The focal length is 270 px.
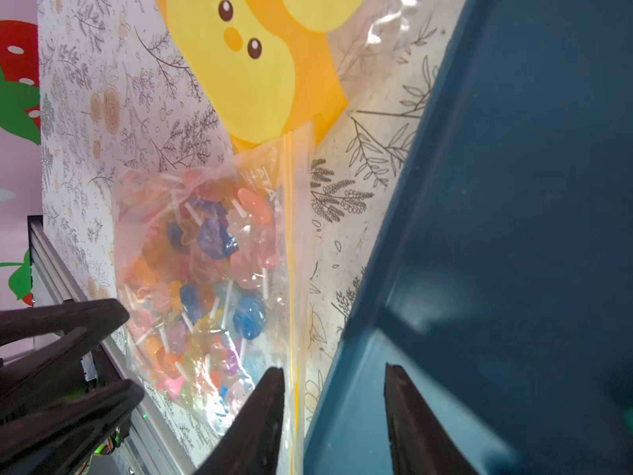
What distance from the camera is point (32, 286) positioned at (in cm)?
54.7

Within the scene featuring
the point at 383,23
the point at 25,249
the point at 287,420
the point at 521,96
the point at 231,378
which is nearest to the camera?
the point at 521,96

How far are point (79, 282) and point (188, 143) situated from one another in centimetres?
32.0

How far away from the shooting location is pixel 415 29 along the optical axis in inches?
3.84

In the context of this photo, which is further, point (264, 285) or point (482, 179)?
point (264, 285)

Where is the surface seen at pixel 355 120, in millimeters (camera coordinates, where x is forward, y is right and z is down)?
(117, 17, -49)

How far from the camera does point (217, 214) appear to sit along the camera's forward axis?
15.5 cm

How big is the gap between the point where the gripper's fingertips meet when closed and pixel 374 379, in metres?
0.036

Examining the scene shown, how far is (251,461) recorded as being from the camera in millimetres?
63

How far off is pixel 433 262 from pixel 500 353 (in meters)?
0.036

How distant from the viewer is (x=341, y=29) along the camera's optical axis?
0.116 m

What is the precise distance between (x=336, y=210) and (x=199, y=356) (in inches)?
5.28

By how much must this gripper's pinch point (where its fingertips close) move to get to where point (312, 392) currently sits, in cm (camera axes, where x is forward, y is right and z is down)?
(5.5, -0.8, 3.2)

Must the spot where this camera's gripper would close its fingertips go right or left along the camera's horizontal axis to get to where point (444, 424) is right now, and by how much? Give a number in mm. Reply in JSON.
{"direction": "right", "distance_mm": 45}

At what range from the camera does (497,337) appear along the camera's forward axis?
0.293ft

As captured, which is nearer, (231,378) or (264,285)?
(264,285)

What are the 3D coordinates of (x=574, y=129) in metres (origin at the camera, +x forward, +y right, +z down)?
(0.071, 0.074, -0.029)

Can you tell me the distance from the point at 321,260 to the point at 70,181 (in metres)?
0.398

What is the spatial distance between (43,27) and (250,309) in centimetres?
47.0

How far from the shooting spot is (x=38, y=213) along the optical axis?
20.01 inches

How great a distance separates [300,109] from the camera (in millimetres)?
111

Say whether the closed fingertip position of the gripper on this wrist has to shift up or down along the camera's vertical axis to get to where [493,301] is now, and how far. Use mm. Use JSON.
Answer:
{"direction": "up", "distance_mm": 28}

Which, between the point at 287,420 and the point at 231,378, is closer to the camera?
the point at 287,420

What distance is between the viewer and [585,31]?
2.67 inches

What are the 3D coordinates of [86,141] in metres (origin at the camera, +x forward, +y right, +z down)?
(0.311, -0.255, -0.101)

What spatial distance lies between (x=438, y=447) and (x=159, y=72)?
264mm

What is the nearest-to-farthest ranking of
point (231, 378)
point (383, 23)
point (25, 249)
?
point (383, 23)
point (231, 378)
point (25, 249)
